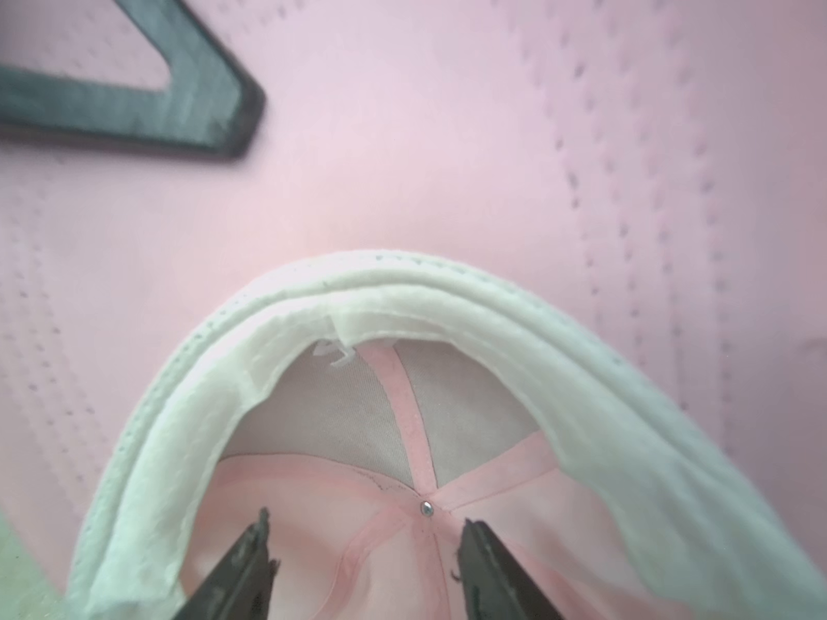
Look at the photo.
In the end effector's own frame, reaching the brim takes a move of 1.5 inches right, 3.4 inches up and 0.2 inches back.
